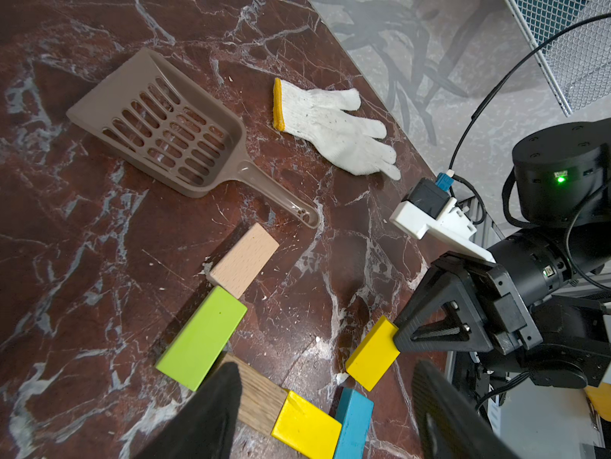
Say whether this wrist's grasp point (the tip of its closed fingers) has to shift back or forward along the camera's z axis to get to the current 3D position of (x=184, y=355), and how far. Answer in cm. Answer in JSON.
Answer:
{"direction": "forward", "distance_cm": 8.4}

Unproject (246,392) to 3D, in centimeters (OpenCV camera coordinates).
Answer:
(-4.2, 11.1, 19.2)

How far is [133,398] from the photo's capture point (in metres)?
0.17

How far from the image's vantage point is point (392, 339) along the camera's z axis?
0.24 meters

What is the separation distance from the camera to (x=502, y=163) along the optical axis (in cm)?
48.8

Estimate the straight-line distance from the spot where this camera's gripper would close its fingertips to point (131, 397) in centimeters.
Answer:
14.8

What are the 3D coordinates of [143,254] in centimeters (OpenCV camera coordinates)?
(-11.7, 1.7, 19.9)

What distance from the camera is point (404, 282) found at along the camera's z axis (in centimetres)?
34.2

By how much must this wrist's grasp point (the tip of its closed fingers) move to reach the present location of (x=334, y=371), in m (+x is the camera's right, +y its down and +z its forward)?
(0.021, 0.079, 0.154)

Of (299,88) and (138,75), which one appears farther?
(299,88)

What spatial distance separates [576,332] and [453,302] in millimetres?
180

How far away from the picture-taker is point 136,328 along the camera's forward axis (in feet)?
0.60

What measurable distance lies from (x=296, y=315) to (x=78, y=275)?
0.528ft

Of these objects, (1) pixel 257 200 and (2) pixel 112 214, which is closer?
(2) pixel 112 214

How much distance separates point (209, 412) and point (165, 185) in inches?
7.38

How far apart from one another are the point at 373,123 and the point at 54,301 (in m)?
0.41

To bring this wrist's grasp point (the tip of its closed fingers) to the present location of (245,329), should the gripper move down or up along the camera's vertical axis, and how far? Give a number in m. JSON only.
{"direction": "down", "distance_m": 0.028}

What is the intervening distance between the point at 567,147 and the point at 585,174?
0.073 feet

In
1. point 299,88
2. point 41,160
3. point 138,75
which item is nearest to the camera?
point 41,160

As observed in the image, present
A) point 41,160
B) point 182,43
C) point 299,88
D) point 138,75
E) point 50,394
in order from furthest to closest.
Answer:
point 299,88 > point 182,43 > point 138,75 > point 41,160 > point 50,394

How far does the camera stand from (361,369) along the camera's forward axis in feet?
0.78

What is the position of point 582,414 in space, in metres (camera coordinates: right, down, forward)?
(0.635, 0.396, 0.534)

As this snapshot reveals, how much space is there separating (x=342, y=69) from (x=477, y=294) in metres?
0.37

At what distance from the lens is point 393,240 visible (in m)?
0.36

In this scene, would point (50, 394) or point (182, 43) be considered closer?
point (50, 394)

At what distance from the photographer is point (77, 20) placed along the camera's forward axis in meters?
0.23

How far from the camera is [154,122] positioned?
0.755ft
